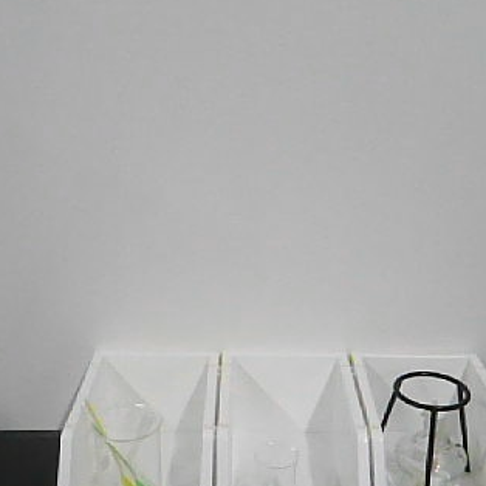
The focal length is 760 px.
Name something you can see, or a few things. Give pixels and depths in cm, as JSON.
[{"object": "large clear glass beaker", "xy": [126, 437], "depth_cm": 95.0}, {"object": "yellow green stirring stick", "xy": [130, 480], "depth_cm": 86.4}, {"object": "small clear glass beaker", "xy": [274, 458], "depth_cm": 90.5}, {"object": "clear glassware in right bin", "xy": [426, 457], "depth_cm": 85.6}, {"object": "black wire tripod stand", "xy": [395, 395], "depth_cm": 92.9}]
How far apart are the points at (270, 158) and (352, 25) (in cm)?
15.9
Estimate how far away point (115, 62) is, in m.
0.805
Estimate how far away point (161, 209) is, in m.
0.866
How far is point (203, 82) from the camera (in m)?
0.810
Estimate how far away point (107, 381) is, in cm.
93.6
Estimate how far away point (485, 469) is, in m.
0.860
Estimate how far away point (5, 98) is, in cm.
82.1
